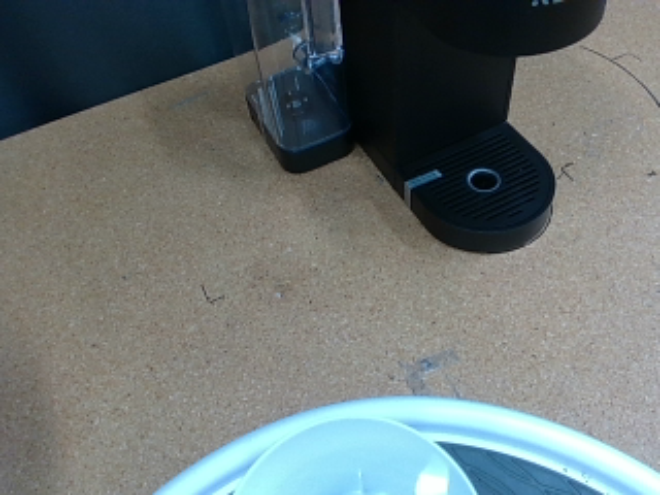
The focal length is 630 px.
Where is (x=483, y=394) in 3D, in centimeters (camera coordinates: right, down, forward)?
(10.3, 10.6, 45.5)

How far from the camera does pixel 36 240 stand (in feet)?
1.909

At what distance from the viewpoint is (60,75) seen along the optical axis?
0.664 meters

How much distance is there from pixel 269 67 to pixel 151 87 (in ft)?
0.810

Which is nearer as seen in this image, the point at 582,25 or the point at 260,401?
the point at 582,25

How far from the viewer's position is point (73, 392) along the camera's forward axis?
0.483 metres

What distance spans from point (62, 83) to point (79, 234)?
0.191 meters

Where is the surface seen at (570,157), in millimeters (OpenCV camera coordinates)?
(215, -83, 593)

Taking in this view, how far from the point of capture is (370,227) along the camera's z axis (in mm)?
559

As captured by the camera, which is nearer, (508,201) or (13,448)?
(13,448)

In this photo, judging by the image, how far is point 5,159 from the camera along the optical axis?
653 millimetres

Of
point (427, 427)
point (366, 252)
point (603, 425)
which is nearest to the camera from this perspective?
point (427, 427)

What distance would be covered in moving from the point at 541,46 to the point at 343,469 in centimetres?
27.7

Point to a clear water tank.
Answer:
(300, 83)

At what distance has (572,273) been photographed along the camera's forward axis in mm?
514

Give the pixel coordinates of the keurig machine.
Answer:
[444, 83]

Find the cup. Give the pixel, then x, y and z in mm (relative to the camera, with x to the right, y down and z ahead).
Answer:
[359, 458], at (6, 68, 205)

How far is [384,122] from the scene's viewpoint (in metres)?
0.533

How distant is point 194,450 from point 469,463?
254mm

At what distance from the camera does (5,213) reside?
60.6 centimetres
